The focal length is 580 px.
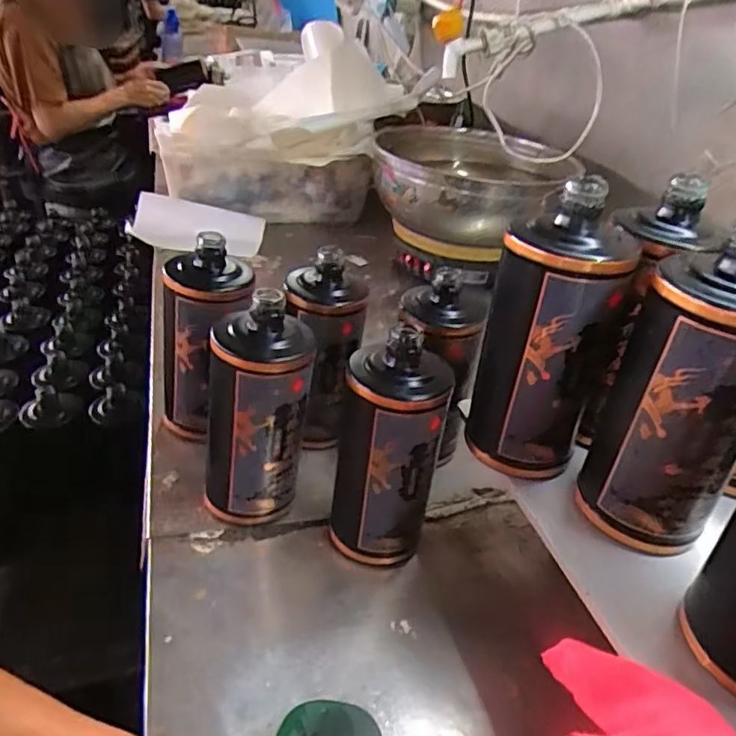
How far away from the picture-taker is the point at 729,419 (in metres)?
0.31

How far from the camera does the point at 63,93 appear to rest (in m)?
1.82

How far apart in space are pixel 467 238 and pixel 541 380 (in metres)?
0.56

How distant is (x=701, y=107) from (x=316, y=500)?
694 millimetres

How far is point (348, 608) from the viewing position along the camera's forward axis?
1.452 ft

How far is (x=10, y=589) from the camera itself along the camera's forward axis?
30.92 inches

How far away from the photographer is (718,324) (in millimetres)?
295

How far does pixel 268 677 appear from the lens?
386 millimetres

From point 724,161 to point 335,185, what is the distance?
600 millimetres

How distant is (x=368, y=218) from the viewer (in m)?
1.11

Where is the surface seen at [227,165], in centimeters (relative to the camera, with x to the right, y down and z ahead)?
(-25.3, -36.5, 105.3)

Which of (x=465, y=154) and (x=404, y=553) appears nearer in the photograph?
(x=404, y=553)

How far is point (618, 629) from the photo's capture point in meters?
0.33

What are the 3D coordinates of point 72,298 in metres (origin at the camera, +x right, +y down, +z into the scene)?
(-0.549, -0.130, 1.081)

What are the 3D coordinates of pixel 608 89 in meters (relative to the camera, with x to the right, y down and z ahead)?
(0.347, -0.402, 0.842)

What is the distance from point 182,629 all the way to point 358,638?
125 mm

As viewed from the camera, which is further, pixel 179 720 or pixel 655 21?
pixel 655 21

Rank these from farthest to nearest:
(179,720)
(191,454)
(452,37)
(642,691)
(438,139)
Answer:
(438,139)
(452,37)
(191,454)
(179,720)
(642,691)

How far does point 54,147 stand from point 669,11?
5.641 feet

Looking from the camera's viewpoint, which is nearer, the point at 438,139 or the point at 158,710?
the point at 158,710

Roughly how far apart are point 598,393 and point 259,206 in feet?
2.77

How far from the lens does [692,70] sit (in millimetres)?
751

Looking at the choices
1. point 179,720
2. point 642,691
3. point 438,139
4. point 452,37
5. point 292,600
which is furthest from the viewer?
point 438,139
